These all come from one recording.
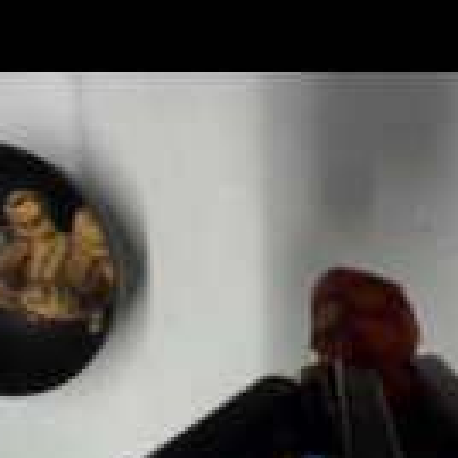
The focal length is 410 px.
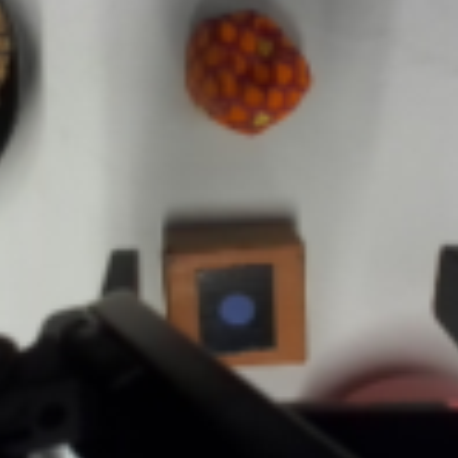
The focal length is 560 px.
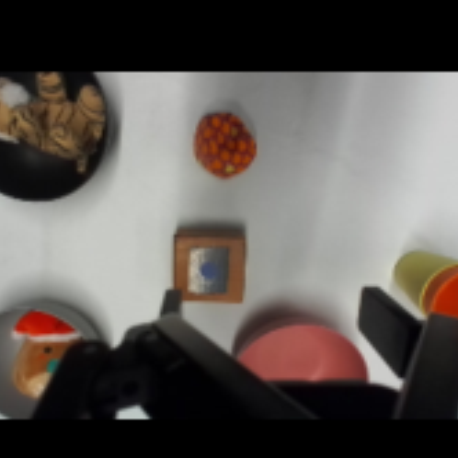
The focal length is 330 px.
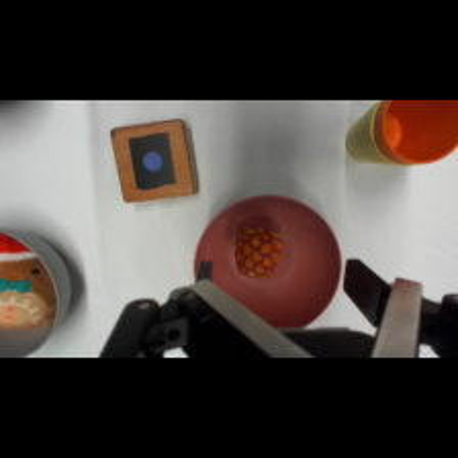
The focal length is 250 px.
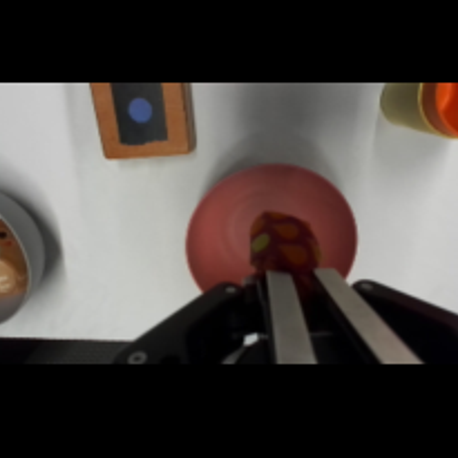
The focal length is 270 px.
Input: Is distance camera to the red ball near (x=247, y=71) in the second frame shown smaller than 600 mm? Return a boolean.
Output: True
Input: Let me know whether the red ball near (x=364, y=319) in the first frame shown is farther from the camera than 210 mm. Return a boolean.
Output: False
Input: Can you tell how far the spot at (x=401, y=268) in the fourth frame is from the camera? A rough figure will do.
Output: Looks like 358 mm.
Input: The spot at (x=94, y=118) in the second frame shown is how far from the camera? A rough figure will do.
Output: Around 357 mm.
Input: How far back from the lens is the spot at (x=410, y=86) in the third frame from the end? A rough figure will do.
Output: Somewhere near 420 mm.
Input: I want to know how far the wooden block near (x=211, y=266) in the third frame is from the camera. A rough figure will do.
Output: The camera is 410 mm from the wooden block near (x=211, y=266) in the third frame.
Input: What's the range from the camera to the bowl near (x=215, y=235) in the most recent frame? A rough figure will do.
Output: I'd estimate 328 mm.
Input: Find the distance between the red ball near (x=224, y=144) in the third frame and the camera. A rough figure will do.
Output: It's about 374 mm away.
